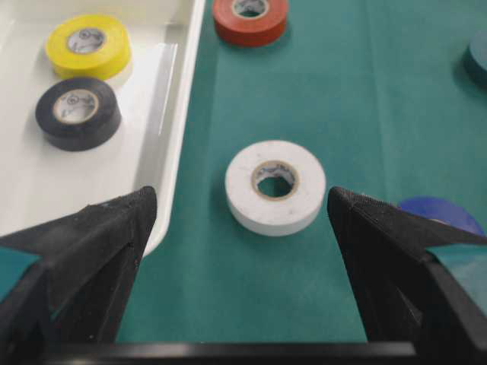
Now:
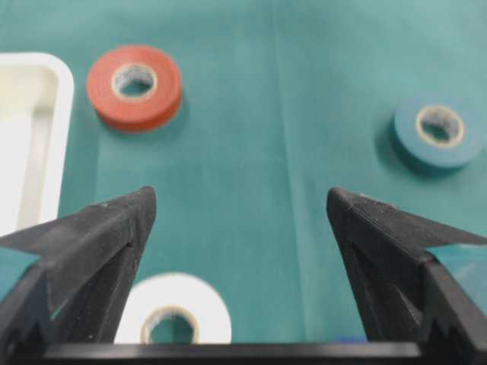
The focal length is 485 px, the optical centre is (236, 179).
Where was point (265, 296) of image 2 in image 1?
[353, 170]
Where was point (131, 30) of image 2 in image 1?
out of view
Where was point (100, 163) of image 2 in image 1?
[217, 67]
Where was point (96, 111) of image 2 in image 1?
[217, 28]
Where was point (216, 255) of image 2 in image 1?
[311, 138]
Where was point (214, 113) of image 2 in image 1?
[312, 38]
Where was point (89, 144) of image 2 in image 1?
[209, 54]
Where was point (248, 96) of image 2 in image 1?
[342, 28]
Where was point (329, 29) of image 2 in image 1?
out of view
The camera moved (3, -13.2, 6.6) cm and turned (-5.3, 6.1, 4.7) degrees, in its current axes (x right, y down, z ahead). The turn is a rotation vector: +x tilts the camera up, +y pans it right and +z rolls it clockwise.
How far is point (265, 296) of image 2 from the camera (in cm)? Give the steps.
Same point in image 1: (353, 170)
Lens distortion: small
Corrected for the turn = (353, 170) rotated by (5.3, -6.1, -4.7) degrees = (297, 118)
Parallax in y = 118 - 296 = -178 px
Pixels from centre = 118 - 179 = -61 px
Depth = (focal length * move down - pixels from centre * move ahead) / parallax = (485 * (-13.2) - (-61) * 6.6) / (-178) = (-6402 - (-402.6)) / (-178) = -5999.4 / (-178) = 33.7 cm
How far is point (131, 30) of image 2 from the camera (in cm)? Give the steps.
Same point in image 1: out of view, so can't triangulate
Depth: about 44.1 cm
